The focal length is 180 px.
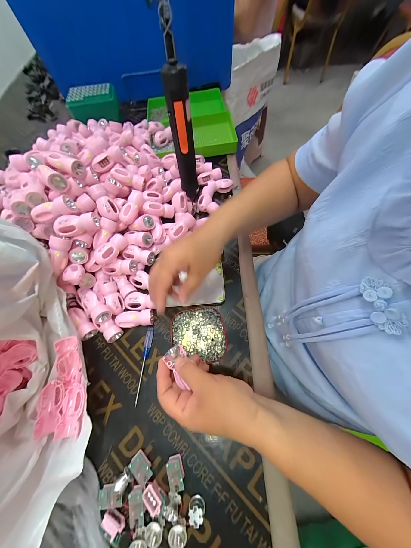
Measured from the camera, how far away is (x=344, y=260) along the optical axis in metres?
0.18

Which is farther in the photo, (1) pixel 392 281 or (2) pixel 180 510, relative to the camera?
(2) pixel 180 510

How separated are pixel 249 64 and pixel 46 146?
0.82 meters

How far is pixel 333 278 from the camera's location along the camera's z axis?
0.614 feet

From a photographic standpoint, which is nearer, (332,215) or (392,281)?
(392,281)

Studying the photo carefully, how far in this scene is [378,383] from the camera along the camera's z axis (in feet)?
0.49

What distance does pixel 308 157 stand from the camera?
0.874 ft

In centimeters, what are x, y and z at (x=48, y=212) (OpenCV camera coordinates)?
(-25.8, -10.2, 29.6)

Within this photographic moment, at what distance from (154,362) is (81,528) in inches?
8.48

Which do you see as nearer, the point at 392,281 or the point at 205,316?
the point at 392,281

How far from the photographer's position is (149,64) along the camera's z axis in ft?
1.96

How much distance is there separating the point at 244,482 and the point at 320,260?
0.33 meters

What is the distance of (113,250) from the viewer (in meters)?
0.34

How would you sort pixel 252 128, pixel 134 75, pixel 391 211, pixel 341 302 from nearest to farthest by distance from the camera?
1. pixel 391 211
2. pixel 341 302
3. pixel 134 75
4. pixel 252 128

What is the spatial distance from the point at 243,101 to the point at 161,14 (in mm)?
796

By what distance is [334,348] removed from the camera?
18.1 centimetres

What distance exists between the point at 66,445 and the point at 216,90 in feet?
3.28

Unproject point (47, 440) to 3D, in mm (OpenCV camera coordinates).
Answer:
(-228, 241, 259)

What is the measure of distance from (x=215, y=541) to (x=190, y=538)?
0.03 metres

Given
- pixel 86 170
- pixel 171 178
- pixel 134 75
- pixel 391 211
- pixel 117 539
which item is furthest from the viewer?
pixel 134 75

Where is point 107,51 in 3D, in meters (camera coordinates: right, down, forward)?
(-0.330, -0.746, 0.601)

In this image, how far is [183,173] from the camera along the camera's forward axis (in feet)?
1.07

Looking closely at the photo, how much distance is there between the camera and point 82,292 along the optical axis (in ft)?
1.16
